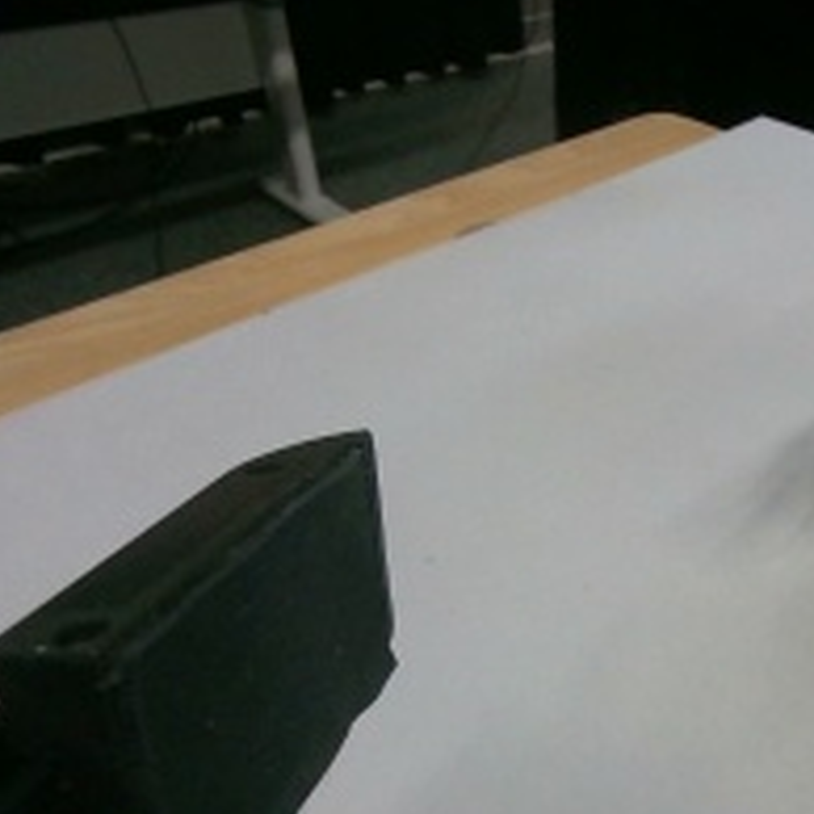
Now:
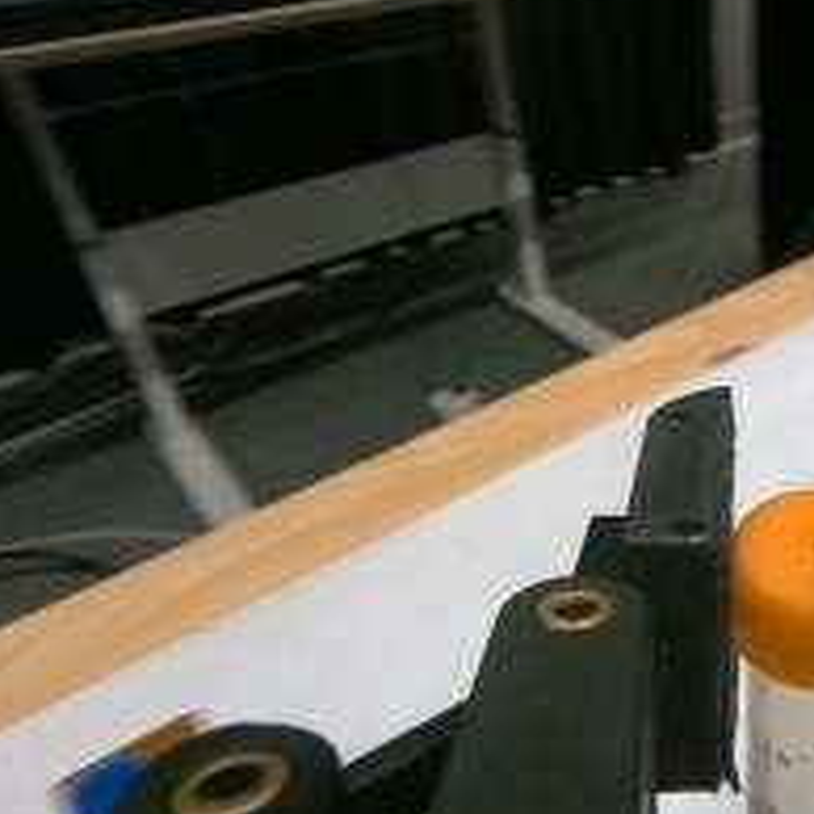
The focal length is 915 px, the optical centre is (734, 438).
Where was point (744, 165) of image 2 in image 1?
[548, 64]
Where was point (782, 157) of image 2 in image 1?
[582, 52]
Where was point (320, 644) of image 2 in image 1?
out of view
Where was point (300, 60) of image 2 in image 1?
out of view
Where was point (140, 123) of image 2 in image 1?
out of view
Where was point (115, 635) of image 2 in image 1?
out of view
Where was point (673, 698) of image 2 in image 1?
on the gripper
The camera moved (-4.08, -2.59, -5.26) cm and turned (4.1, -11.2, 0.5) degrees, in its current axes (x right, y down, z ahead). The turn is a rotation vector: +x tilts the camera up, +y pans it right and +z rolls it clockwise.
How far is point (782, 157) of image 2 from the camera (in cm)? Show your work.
Same point in image 1: (582, 52)
Lens distortion: small
With the camera's turn undone = (582, 52) rotated by (-4.1, 11.2, -0.5) degrees = (761, 132)
Disparity in y = 132 − 157 = -25 px
Pixels from centre = 132 − 438 = -306 px
Depth = (focal length × move down − pixels from centre × move ahead) / disparity = (915 × (-2.59) − (-306) × (-5.26)) / (-25) = (-2369.85 − 1609.56) / (-25) = -3979.41 / (-25) = 159.2 cm
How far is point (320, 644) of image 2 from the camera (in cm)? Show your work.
Same point in image 1: out of view, so can't triangulate
Depth ≈ 39.3 cm
